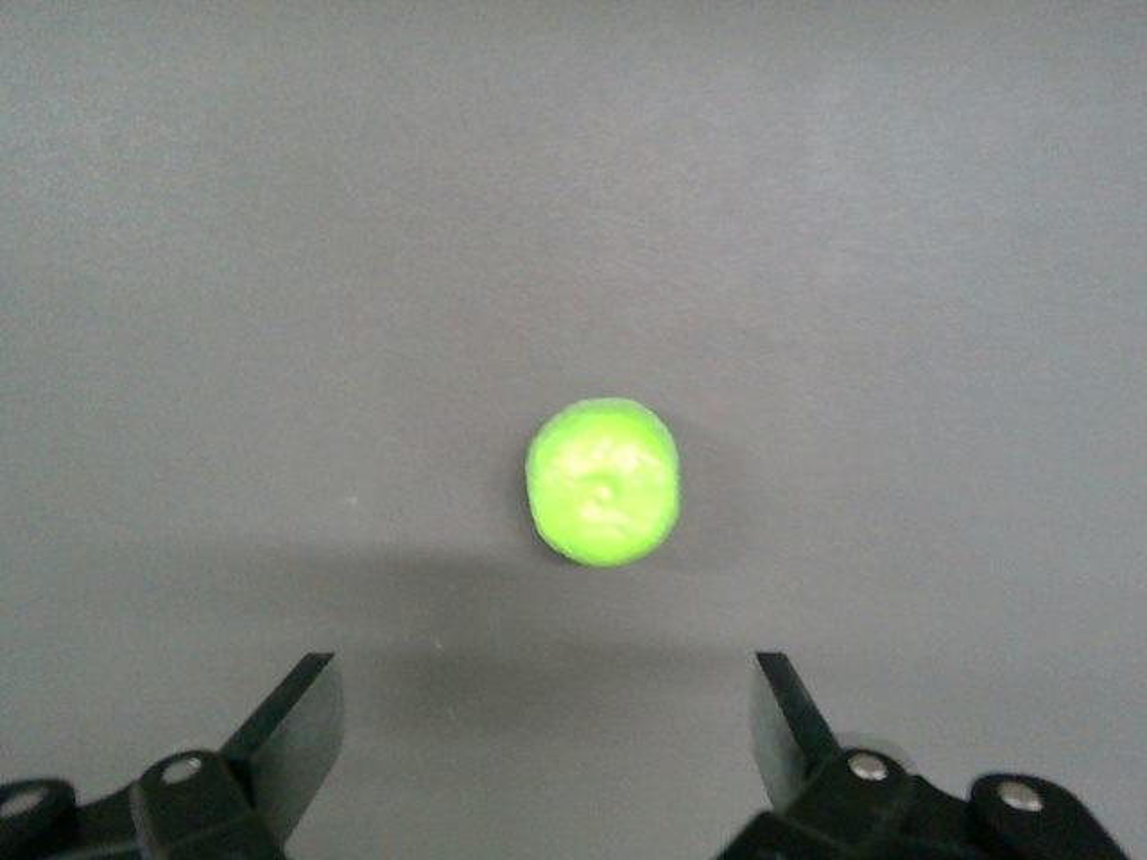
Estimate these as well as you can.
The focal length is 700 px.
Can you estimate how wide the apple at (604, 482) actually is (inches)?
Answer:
About 2.5 inches.
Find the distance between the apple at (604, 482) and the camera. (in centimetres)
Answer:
About 27.5 centimetres.
